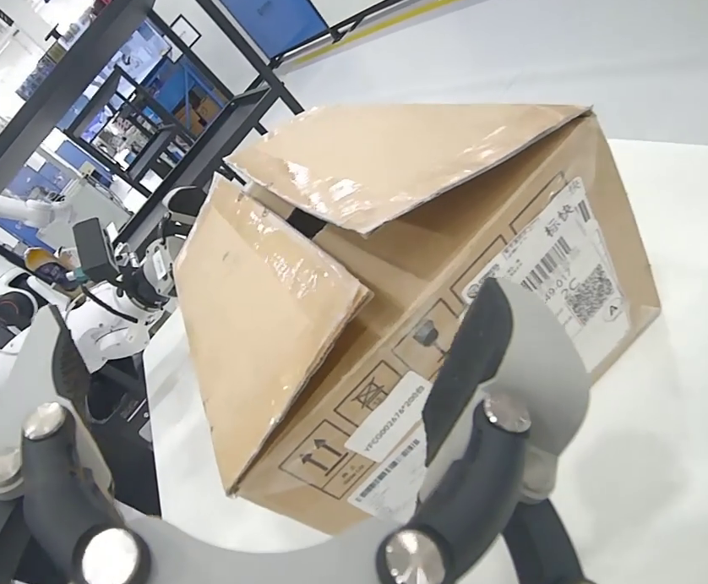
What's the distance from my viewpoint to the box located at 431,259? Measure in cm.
approx. 20.0 centimetres
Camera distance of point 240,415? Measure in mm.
approx. 201 millimetres
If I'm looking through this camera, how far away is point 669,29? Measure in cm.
approx. 134.0 centimetres
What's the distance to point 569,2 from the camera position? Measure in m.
approx. 1.767 metres
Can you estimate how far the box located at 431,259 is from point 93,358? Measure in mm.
approx. 504 millimetres
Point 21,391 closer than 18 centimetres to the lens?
yes
